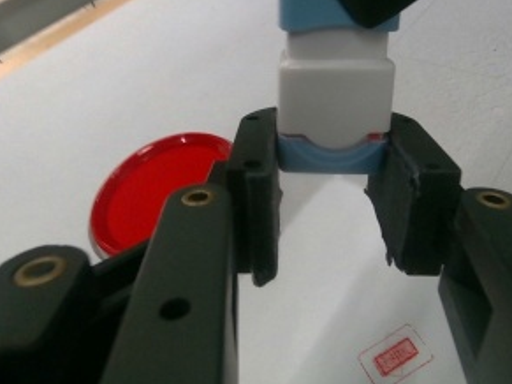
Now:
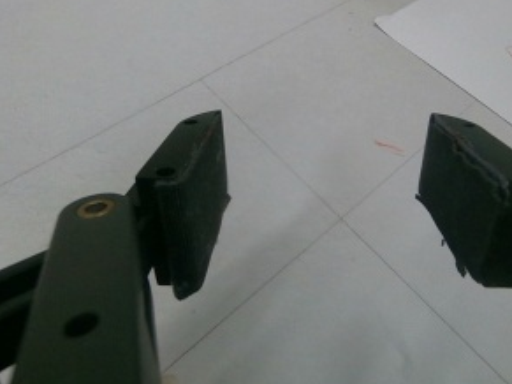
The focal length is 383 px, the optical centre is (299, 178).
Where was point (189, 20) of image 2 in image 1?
out of view
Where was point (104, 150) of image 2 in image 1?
out of view
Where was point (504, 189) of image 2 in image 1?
on the gripper
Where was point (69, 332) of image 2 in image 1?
on the gripper
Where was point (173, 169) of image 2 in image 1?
on the gripper
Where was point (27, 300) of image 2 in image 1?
on the gripper
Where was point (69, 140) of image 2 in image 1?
out of view
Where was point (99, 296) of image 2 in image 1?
on the gripper
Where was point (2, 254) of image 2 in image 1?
out of view
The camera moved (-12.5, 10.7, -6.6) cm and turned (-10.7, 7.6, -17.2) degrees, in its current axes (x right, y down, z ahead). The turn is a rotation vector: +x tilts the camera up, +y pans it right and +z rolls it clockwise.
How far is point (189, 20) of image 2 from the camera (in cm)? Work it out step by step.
Same point in image 1: out of view, so can't triangulate
Depth ≈ 19.8 cm
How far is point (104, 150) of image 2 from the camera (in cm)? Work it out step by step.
Same point in image 1: out of view, so can't triangulate
Depth ≈ 15.4 cm
